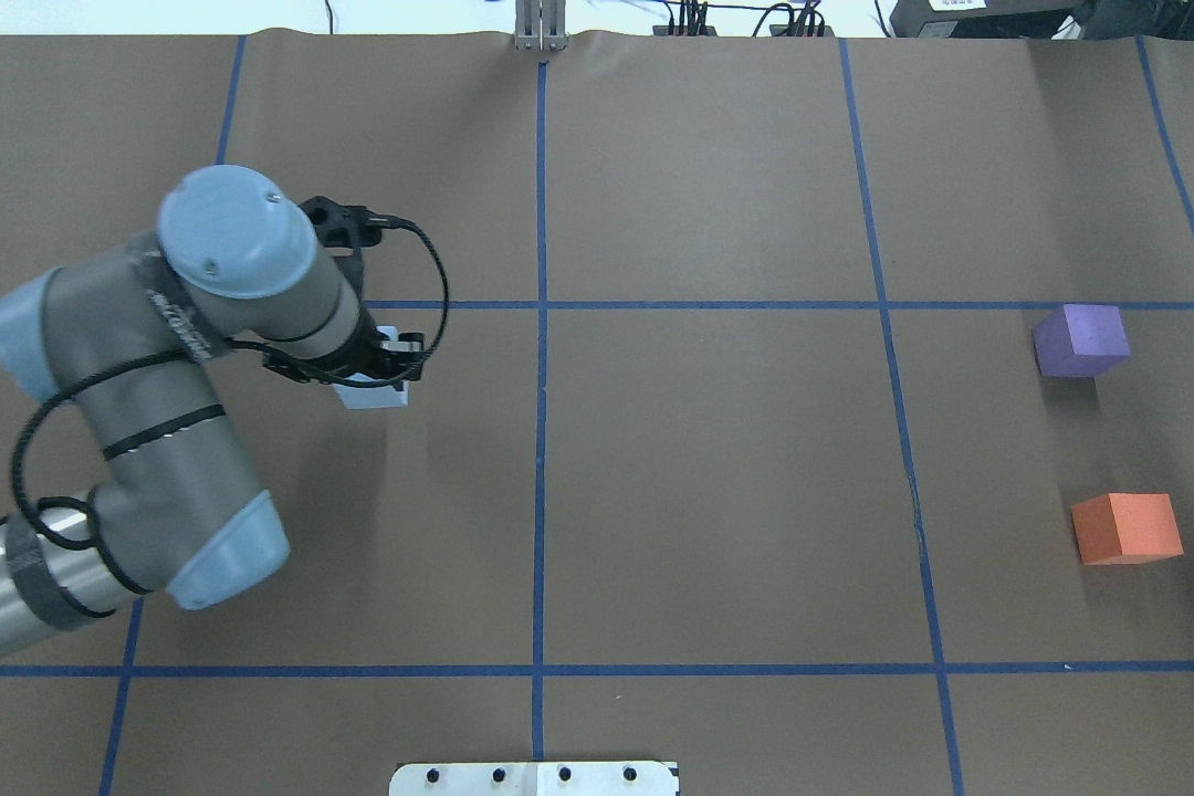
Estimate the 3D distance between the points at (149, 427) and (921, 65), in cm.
103.0
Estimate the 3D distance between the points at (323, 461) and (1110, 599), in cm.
82.7
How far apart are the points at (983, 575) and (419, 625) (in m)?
0.576
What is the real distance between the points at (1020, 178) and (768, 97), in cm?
33.1
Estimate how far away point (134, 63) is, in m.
1.022
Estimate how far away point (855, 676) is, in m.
0.760
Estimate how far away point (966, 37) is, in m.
1.057
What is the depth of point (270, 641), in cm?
76.1
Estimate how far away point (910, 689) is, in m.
0.758
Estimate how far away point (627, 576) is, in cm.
79.3
